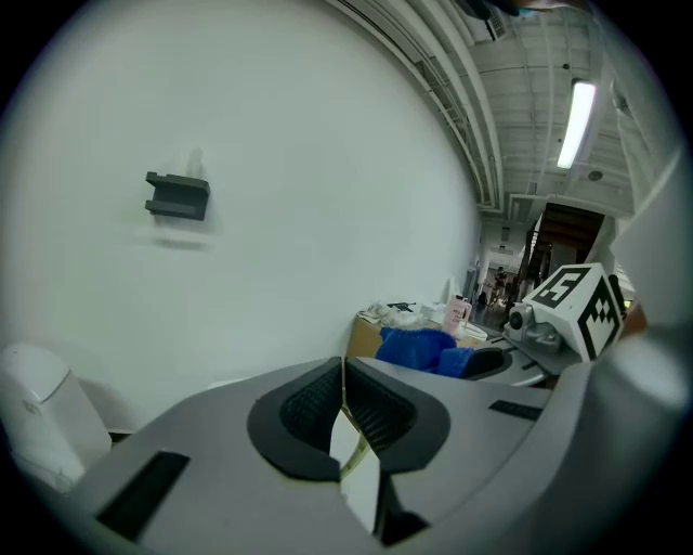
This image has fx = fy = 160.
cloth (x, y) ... (417, 350)
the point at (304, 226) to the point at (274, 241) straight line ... 13 cm
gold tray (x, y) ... no gold tray visible
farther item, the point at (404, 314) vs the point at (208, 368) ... the point at (404, 314)
